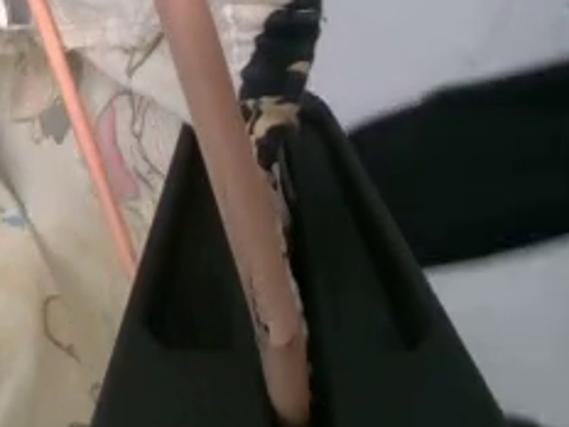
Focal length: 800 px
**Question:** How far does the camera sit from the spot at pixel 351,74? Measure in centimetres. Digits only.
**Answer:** 129.1

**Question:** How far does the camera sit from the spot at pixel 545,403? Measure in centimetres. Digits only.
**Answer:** 139.6

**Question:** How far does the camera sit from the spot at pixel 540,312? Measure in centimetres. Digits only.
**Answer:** 141.1

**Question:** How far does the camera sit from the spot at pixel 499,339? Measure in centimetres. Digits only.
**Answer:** 136.7

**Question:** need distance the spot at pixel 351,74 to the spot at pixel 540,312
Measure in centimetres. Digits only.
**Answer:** 51.3

